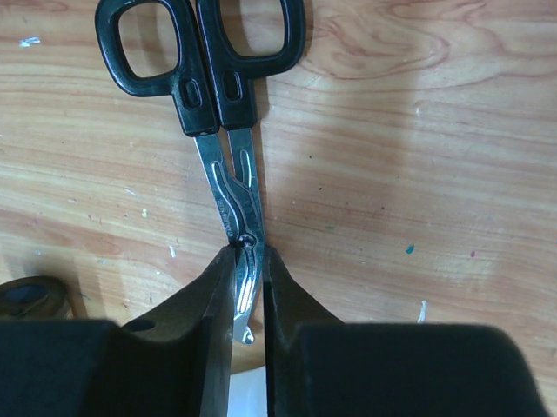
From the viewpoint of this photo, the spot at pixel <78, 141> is 15 centimetres away.
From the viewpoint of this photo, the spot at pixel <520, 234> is 12 centimetres away.
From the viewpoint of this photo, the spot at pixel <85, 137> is 15 centimetres away.
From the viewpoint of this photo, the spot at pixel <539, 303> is 13 centimetres away.
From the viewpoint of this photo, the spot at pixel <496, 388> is 3 centimetres away.
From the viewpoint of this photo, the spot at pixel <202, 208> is 15 centimetres away.
